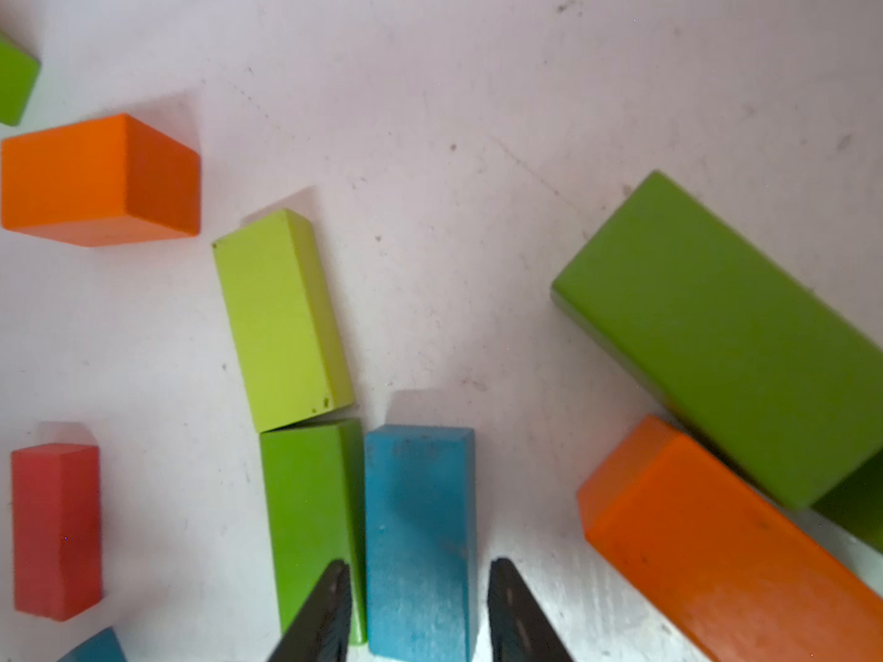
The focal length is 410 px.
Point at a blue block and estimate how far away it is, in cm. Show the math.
Pixel: (420, 461)
Endpoints: (365, 550), (475, 548)
Apparent span = sqrt((475 - 365)**2 + (550 - 548)**2) = 110 px
Real span ~ 3.2 cm
Depth = focal length * real span / apparent span = 410 * 3.2 / 110 = 11.9 cm
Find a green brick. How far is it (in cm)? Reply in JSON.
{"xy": [752, 361], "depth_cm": 7.8}
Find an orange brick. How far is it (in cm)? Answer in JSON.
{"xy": [814, 645], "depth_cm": 7.6}
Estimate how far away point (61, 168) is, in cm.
13.3
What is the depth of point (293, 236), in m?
0.126
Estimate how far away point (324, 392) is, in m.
0.123
